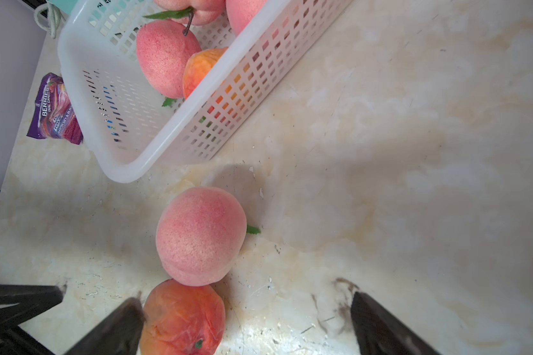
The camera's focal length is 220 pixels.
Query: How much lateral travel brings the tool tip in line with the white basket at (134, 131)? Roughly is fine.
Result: Left: 12 centimeters
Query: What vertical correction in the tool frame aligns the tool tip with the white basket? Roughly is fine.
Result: Up: 3 centimeters
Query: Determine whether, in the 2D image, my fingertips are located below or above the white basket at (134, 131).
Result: Below
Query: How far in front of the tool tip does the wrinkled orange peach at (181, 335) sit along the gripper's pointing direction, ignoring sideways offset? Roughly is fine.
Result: 4 centimeters
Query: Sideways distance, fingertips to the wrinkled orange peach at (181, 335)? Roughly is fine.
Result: Left: 5 centimeters
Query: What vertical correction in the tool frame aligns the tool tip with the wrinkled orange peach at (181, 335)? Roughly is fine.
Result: Down: 9 centimeters
